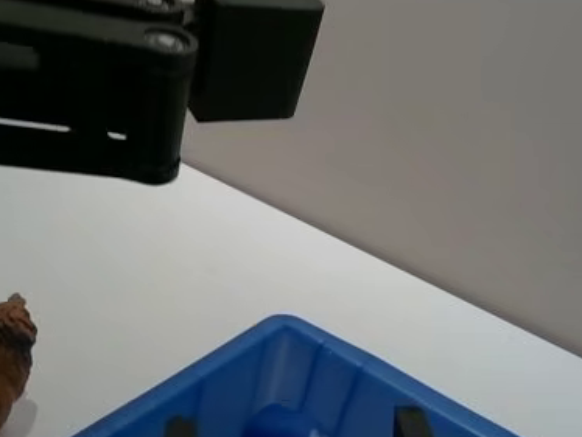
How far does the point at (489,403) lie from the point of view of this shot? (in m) 0.393 metres.
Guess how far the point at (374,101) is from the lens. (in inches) 20.7 inches.
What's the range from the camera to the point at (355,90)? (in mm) 532 millimetres.
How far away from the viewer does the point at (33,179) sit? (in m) 0.544 metres.
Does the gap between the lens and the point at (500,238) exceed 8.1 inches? Yes.
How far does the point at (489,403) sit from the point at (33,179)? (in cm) 41.9 centimetres.
